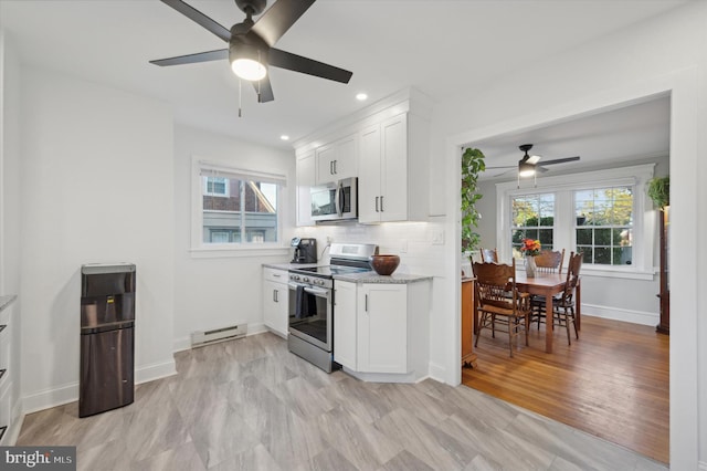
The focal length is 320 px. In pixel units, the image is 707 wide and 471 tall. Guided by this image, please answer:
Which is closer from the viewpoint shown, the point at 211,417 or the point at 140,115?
the point at 211,417

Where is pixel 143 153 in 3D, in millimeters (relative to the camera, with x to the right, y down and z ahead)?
(-1884, -737, 2902)

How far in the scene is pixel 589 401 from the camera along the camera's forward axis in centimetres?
252

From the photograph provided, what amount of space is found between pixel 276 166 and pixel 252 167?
368mm

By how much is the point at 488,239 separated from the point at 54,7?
260 inches

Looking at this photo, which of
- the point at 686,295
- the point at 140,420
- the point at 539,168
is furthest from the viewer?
the point at 539,168

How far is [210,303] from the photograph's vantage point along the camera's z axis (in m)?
3.90

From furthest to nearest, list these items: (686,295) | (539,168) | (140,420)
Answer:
(539,168)
(140,420)
(686,295)

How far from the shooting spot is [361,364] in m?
2.85

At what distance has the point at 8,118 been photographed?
216 centimetres

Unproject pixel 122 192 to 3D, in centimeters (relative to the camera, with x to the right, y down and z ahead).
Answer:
(-200, -37, 280)

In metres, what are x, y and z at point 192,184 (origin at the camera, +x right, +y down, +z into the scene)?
(-1.88, -0.60, 3.79)

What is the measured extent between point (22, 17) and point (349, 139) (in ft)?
8.10

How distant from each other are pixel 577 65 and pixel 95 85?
12.0ft

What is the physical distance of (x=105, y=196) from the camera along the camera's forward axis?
2729mm

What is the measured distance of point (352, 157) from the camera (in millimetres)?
3426

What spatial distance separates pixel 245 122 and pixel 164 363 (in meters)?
2.56

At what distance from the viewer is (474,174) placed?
3.46 metres

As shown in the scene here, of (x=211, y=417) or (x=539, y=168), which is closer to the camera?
(x=211, y=417)

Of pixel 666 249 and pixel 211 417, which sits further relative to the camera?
pixel 666 249

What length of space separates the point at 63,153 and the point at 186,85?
1084mm

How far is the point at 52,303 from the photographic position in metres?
2.50

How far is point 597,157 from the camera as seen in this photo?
4.81m
